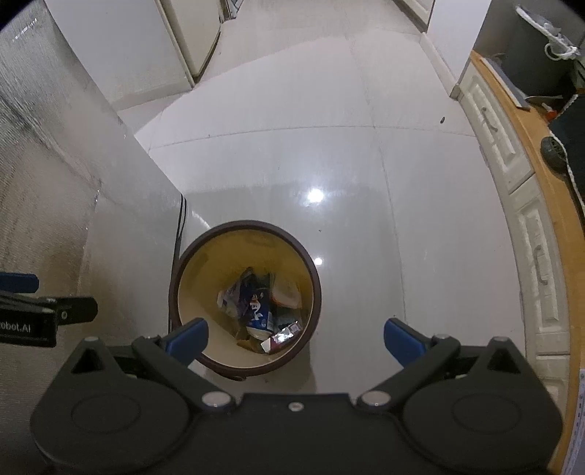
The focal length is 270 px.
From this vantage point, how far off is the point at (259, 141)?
81.3 centimetres.
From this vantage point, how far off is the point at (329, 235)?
71.0 centimetres.
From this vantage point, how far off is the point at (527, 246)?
58.2 centimetres.
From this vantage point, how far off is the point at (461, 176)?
74.5 centimetres.
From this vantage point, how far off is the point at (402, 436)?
4.3 centimetres.
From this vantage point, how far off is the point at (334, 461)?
3.8 centimetres.
